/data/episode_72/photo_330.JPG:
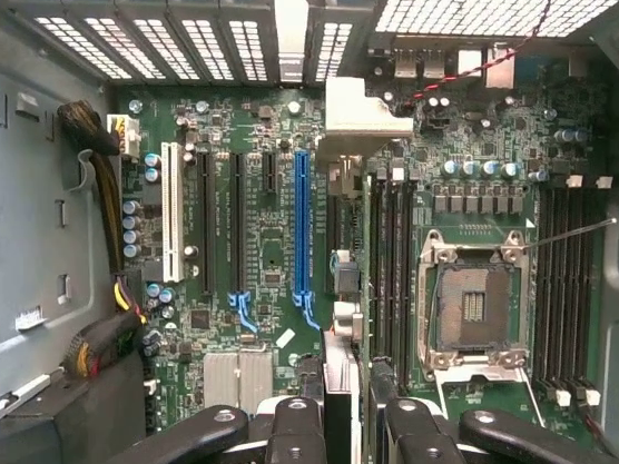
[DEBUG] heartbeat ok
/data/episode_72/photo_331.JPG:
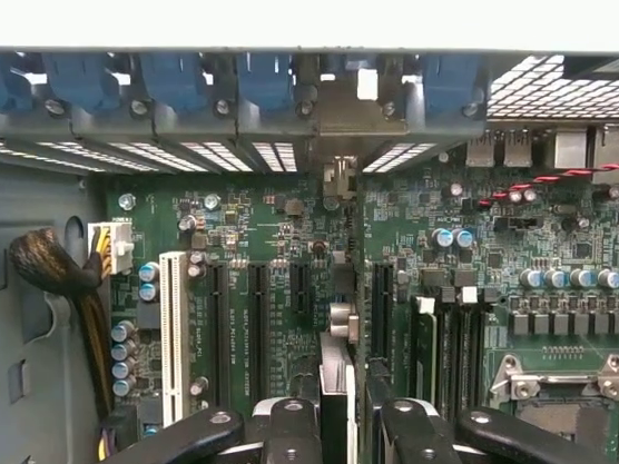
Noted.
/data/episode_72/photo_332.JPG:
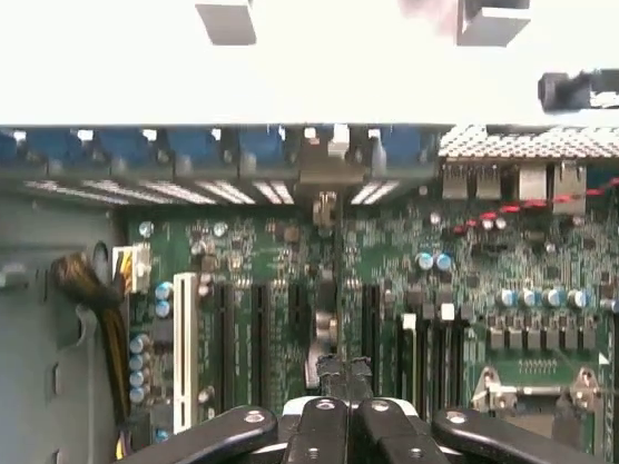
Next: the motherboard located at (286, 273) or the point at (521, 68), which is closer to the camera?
The point at (521, 68), by the look of it.
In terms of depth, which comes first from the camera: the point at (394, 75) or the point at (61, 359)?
It's the point at (394, 75).
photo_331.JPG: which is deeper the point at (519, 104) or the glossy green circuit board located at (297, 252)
The glossy green circuit board located at (297, 252) is further.
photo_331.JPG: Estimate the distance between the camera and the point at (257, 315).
Around 21.0 cm.
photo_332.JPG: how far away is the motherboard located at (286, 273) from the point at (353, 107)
My estimate is 15.9 cm.
